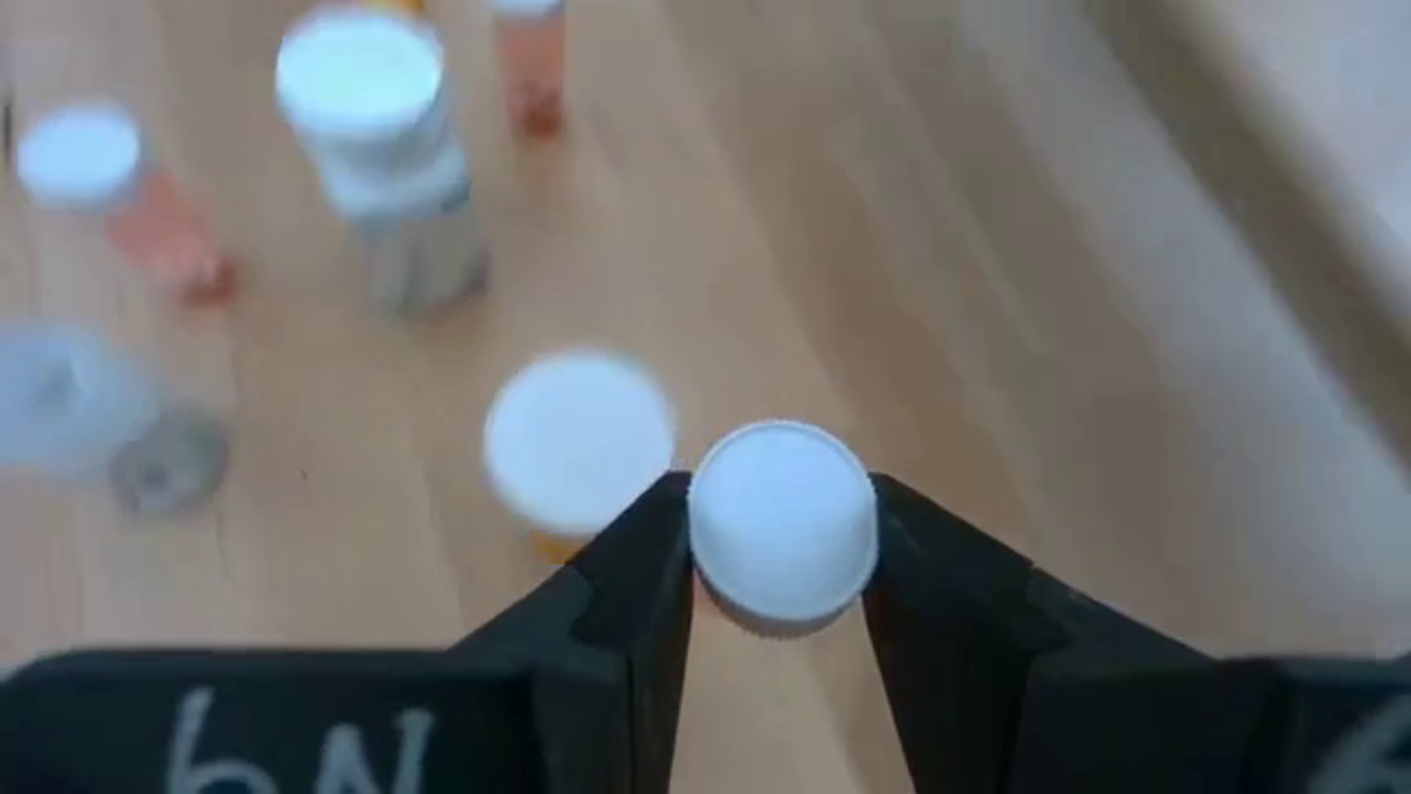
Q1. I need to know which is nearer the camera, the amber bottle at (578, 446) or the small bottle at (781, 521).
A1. the small bottle

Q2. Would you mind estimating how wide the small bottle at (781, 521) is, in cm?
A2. 2.5cm

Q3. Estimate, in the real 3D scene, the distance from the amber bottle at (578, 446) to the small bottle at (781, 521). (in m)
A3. 0.087m

